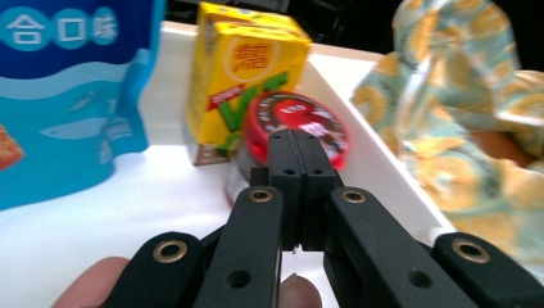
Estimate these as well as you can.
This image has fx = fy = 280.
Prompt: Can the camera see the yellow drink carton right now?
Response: Yes.

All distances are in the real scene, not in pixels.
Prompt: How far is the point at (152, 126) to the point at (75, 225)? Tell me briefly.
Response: Roughly 10 cm in a straight line.

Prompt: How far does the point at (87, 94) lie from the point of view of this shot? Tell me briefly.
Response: 14 cm from the camera.

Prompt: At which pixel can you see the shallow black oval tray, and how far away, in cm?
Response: I don't see any shallow black oval tray in this image.

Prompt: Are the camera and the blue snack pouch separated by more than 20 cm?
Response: No.

